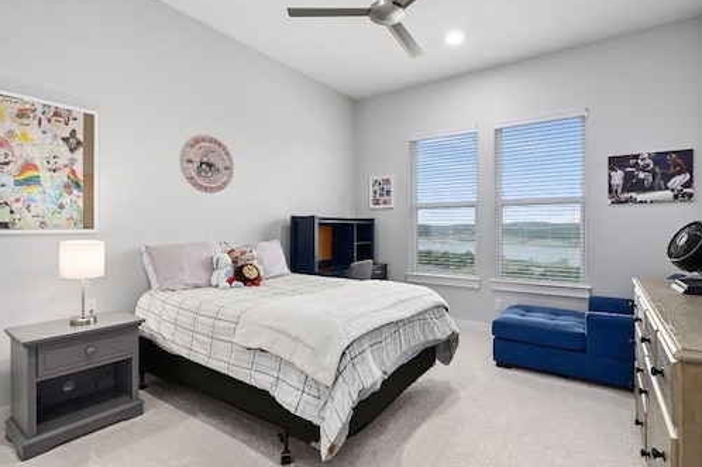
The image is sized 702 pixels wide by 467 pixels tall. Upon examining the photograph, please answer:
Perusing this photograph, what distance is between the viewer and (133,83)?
302 centimetres

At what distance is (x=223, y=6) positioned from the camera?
3.21 meters

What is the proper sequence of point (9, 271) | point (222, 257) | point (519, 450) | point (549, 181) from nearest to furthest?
point (519, 450)
point (9, 271)
point (222, 257)
point (549, 181)

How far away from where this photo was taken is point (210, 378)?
2.37 metres

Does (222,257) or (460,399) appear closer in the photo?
(460,399)

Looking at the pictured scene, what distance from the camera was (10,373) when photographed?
7.78 feet

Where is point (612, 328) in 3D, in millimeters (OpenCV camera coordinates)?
(2001, 723, 2717)

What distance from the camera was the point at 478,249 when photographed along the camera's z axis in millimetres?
4351

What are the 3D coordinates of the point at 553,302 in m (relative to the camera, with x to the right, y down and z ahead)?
(2.19, 0.75, 3.86)

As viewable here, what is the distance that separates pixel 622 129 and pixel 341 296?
129 inches

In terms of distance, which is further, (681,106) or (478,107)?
(478,107)

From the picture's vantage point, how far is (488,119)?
14.0 ft

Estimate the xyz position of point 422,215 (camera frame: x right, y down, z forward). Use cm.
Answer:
(97, -24, 487)

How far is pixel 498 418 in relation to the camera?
2358 mm

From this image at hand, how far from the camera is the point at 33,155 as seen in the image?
2.49m

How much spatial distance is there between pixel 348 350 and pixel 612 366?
87.9 inches

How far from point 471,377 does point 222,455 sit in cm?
200

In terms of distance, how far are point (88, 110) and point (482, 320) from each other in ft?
14.2

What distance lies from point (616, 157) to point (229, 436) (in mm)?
4128

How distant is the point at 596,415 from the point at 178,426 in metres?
2.73

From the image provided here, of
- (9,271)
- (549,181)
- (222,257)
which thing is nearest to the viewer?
(9,271)

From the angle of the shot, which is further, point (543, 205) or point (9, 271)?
point (543, 205)

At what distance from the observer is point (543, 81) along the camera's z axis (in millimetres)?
3912
